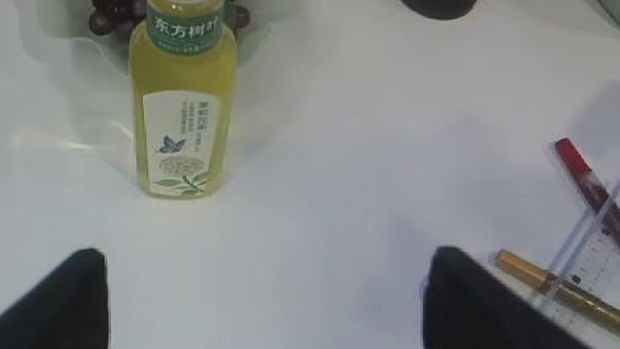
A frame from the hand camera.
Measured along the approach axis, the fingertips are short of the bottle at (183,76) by 9.3 inches.
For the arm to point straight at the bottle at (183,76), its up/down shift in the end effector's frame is 1.2 inches down.
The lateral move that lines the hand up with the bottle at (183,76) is 1.7 inches to the left.
